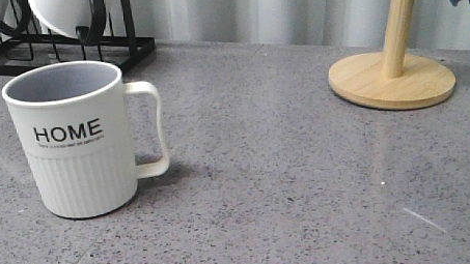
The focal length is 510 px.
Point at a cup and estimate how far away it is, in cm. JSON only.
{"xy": [66, 107], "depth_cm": 31.9}
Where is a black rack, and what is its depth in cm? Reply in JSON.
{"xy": [30, 50], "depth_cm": 69.5}
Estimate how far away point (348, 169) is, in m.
0.402
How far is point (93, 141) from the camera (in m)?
0.338
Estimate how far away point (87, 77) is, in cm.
37.5
